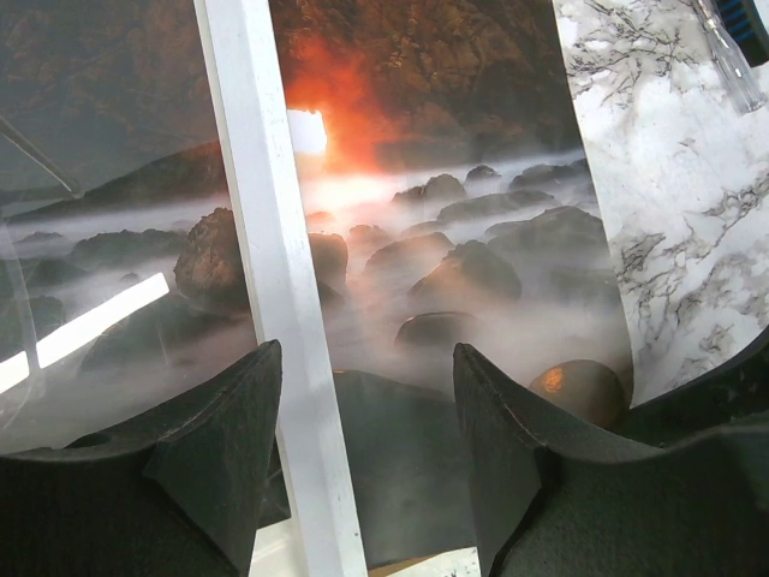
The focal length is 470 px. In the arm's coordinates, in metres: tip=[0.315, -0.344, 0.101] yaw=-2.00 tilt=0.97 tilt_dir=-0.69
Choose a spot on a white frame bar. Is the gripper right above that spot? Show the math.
White frame bar: pixel (236, 27)
Where the gripper would land: (316, 341)
Offset right in the picture: about -0.039 m
Offset up in the picture: about 0.142 m
Picture right, in the arm's axes = (cos(yaw), sin(yaw)) = (cos(-2.00), sin(-2.00)) = (-0.416, -0.909)
Picture up, in the arm's axes = (-sin(yaw), cos(yaw)) = (0.909, -0.416)
Move = offset right * picture right + offset up * picture up = -0.039 * (-0.416, -0.909) + 0.142 * (0.909, -0.416) = (0.145, -0.024) m
Goal = tip + move = (0.315, -0.344) + (0.145, -0.024) = (0.460, -0.368) m
Distance to move = sqrt(0.145^2 + (-0.024)^2) = 0.147 m
Lined up (within 0.02 m)? 0.147 >= 0.02, so no
